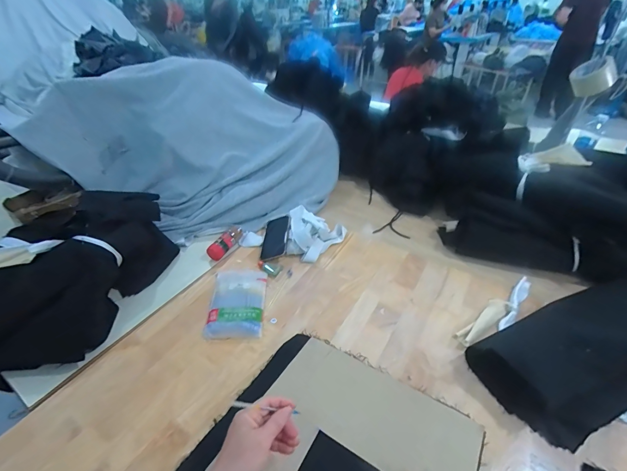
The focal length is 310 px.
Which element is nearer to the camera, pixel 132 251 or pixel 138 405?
pixel 138 405

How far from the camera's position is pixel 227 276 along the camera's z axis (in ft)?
2.396

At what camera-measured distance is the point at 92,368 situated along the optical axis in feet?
1.877

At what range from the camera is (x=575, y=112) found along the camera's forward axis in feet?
3.375

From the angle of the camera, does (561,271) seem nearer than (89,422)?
No

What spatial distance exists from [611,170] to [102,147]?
1.463 metres

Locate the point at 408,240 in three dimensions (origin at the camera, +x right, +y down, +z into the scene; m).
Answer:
(0.258, 0.013, 0.855)

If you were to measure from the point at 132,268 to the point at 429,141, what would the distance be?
92.8cm

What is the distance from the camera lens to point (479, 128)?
931 millimetres

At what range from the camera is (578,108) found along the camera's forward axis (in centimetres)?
101.7

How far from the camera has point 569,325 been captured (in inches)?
21.09

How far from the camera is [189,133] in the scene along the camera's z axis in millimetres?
879

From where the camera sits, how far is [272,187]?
92.8 cm

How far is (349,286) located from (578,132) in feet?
3.166

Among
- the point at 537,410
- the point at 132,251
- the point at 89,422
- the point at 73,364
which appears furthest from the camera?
the point at 132,251

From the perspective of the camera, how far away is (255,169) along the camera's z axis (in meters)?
0.927

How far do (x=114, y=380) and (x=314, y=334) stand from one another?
364 mm

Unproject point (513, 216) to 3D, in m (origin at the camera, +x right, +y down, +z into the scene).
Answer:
(0.471, -0.045, 0.739)

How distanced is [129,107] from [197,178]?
0.268m

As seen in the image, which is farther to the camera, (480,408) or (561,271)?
(561,271)

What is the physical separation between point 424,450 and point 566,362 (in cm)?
25.8

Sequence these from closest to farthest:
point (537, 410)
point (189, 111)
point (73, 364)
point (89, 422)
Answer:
point (537, 410)
point (89, 422)
point (73, 364)
point (189, 111)

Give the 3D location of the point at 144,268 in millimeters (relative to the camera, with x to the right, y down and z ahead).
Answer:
(-381, 73, 706)
